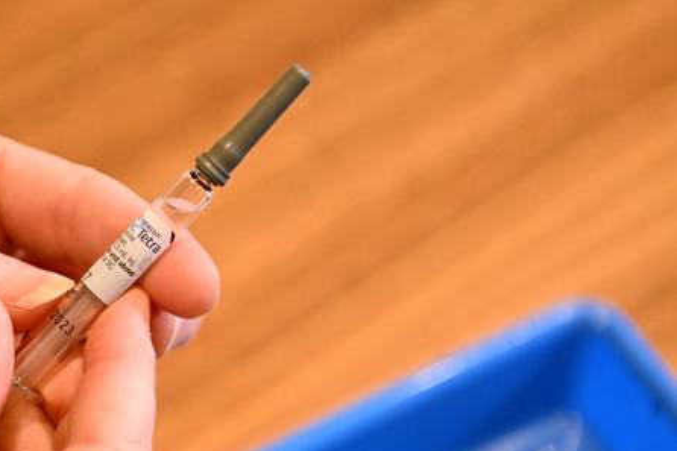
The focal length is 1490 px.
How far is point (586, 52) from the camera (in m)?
0.414
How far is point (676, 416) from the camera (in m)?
0.341
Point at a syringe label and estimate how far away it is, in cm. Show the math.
Location: (129, 257)
Opposite edges: (94, 293), (164, 219)
Apparent span = sqrt((164 - 94)^2 + (293 - 219)^2) = 102 px
Real span: about 2.0 cm
Distance = focal length * real span / apparent span = 1490 * 2.0 / 102 = 29.2 cm
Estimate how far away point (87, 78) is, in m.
0.421
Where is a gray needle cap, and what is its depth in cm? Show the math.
Location: (252, 126)
Opposite edges: (207, 175), (305, 70)
Apparent span = sqrt((305 - 207)^2 + (175 - 70)^2) = 144 px
Real span: about 2.6 cm
Distance = focal length * real span / apparent span = 1490 * 2.6 / 144 = 26.9 cm
